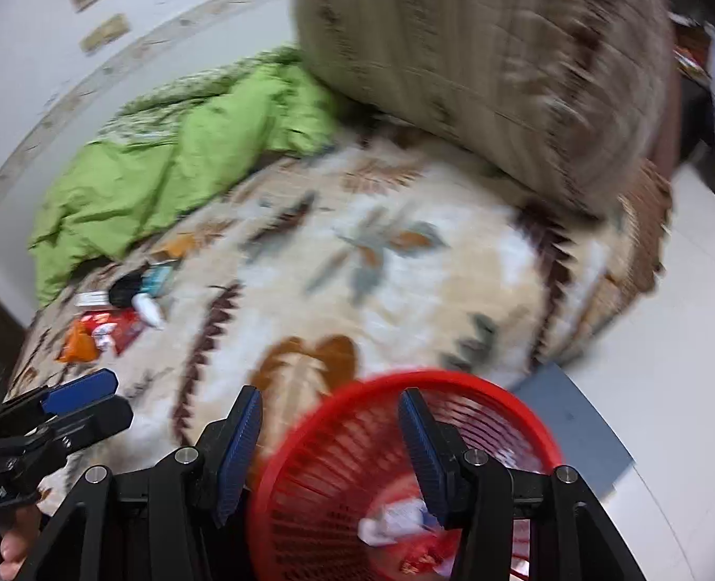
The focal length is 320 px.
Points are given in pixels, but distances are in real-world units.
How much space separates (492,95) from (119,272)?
2.619ft

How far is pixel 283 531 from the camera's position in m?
0.182

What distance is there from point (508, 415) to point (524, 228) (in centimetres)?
20.5

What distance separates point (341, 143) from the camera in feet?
2.174

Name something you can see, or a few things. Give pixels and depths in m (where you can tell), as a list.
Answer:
- red mesh basket (315, 476)
- grey mat (578, 426): 0.296 m
- white box (390, 520): 0.208 m

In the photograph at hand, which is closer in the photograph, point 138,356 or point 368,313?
point 368,313

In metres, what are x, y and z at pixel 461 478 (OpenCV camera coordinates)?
(0.030, 0.051, 0.076)

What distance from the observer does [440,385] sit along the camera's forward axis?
21.9cm

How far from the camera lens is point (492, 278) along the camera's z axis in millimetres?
284

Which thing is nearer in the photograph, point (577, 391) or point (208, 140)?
point (577, 391)

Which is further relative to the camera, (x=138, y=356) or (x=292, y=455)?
(x=138, y=356)

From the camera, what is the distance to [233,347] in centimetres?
31.0

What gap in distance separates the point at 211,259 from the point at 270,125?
1.429 feet

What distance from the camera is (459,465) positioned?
7.9 cm

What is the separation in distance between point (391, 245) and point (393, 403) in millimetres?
176

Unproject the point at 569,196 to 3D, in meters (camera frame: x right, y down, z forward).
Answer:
(0.221, -0.099, 0.272)

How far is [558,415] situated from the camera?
31.5 cm

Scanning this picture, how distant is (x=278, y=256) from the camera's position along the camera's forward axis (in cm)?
41.2
